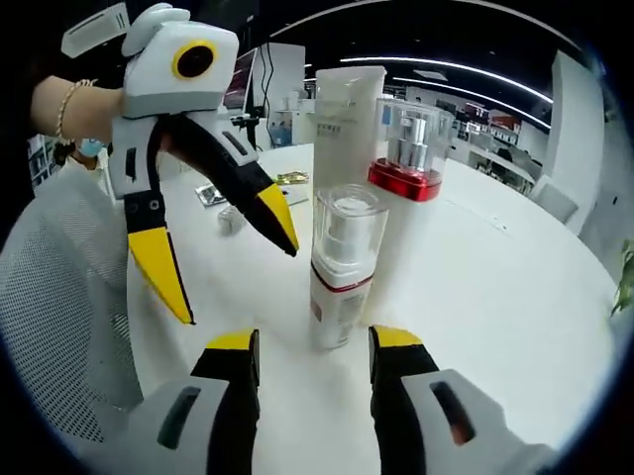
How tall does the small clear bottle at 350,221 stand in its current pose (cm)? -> 12.3 cm
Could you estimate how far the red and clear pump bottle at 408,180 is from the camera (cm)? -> 9.5 cm
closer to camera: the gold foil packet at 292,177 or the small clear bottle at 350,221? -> The small clear bottle
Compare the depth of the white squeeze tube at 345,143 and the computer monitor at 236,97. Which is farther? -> The computer monitor
